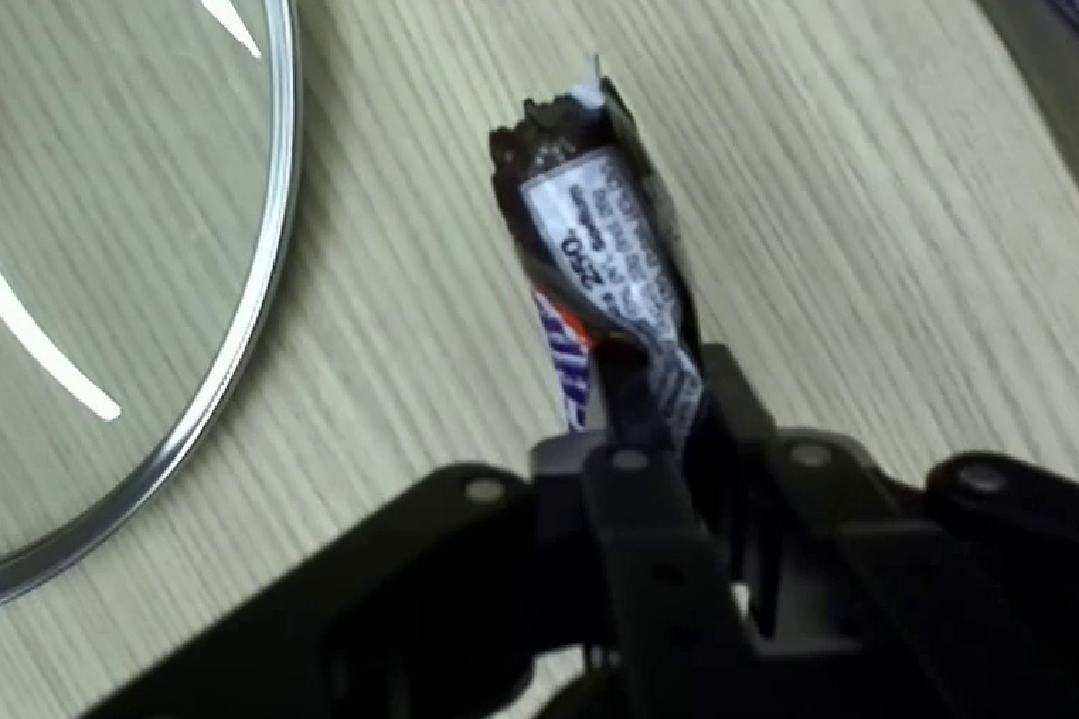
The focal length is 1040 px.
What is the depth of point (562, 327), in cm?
16.4
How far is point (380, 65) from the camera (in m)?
0.24
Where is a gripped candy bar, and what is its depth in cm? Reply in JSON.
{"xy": [582, 197], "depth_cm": 15.5}
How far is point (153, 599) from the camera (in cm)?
26.6
